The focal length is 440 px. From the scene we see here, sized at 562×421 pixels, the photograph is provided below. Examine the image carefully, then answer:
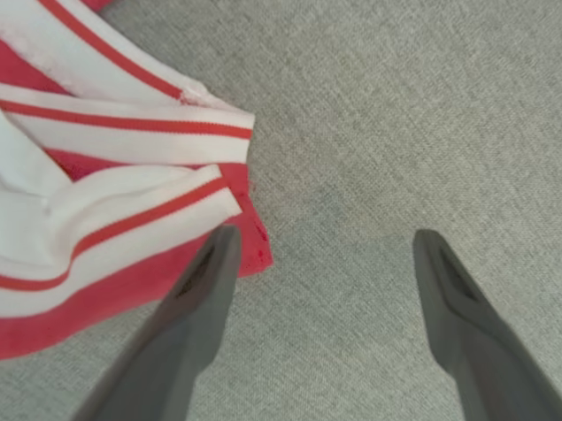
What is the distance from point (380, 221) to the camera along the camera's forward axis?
0.504ft

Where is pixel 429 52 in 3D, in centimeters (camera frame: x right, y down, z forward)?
(5.0, -5.3, 14.2)

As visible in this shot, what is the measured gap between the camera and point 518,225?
0.17m

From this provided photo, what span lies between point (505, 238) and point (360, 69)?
8.8 centimetres

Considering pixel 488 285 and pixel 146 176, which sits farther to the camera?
pixel 488 285

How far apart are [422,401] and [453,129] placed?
0.364 feet

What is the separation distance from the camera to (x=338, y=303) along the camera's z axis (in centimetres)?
15.9

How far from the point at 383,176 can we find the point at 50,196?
10.3cm

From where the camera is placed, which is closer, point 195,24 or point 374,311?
point 195,24

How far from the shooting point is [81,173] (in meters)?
0.13

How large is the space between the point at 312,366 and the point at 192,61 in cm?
11.5

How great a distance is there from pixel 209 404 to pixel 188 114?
10.4cm

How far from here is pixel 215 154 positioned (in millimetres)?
132

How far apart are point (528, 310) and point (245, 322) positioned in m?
0.12

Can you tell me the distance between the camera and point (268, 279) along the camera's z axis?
15.2cm

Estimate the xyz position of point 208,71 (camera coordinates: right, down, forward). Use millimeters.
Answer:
(-22, -42, 132)

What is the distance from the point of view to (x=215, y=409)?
16.3 cm

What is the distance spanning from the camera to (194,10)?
4.99 inches

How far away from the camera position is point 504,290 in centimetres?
17.1

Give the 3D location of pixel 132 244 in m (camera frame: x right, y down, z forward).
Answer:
(-0.044, 0.010, 0.132)

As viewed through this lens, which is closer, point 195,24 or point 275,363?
point 195,24
